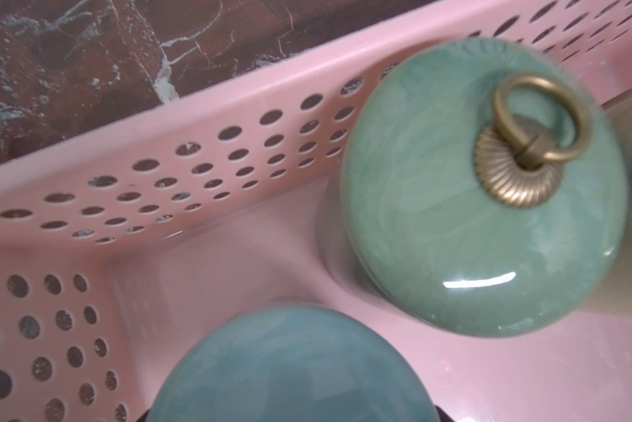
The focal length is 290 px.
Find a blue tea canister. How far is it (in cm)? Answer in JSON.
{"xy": [290, 399], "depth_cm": 6.8}
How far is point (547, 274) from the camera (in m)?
0.076
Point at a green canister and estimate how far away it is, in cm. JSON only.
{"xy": [476, 208], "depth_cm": 7.2}
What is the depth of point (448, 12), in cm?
8.9
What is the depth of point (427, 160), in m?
0.074
